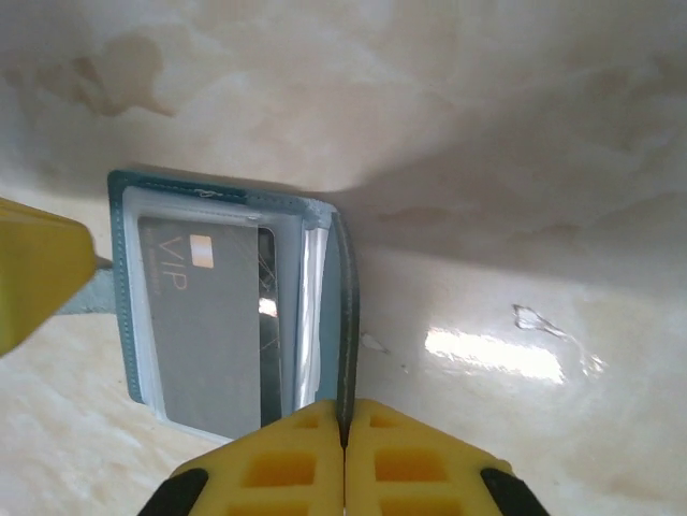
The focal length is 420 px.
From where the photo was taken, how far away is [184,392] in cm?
17.5

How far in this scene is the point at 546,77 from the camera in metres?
0.109

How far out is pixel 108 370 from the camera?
0.197 metres

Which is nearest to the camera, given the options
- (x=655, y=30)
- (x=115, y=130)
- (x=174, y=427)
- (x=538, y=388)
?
(x=655, y=30)

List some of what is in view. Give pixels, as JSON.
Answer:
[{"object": "small shiny clear scrap", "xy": [536, 323]}, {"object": "tab strap", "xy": [85, 298]}]

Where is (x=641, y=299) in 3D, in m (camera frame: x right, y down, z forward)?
(0.083, 0.010, 0.117)

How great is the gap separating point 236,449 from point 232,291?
0.282 feet

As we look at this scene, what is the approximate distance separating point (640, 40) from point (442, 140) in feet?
0.167

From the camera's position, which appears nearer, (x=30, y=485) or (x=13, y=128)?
(x=13, y=128)

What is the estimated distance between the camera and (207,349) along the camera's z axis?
162 mm

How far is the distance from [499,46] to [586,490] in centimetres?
14.1

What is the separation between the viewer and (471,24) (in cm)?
11.0

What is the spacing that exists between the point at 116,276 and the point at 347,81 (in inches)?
4.67

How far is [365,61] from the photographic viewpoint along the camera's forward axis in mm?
122

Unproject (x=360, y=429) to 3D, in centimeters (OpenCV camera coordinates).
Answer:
(0.3, 3.0, 7.6)

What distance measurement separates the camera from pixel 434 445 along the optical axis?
0.229ft

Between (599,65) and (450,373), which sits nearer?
(599,65)

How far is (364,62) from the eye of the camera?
122mm
